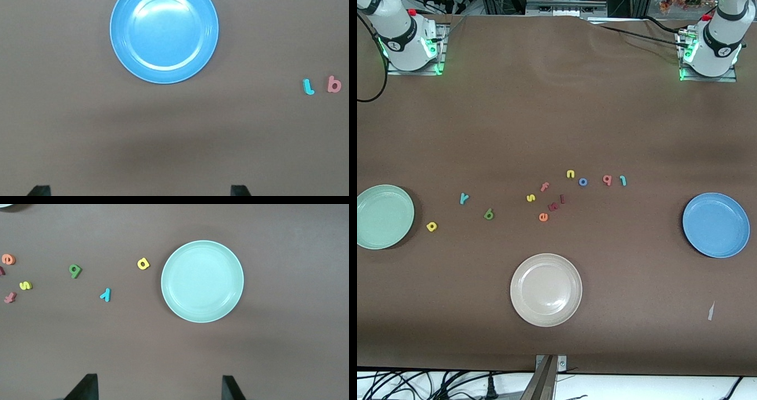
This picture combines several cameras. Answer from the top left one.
In this image, the blue plate near (x=164, y=28) sits on the gripper's right.
According to the wrist camera, the blue plate near (x=164, y=28) sits relative to the claw's center line at 4.6 in up.
The forward offset of the blue plate near (x=164, y=28) from the gripper's fingertips along the tool axis is 16.3 in.
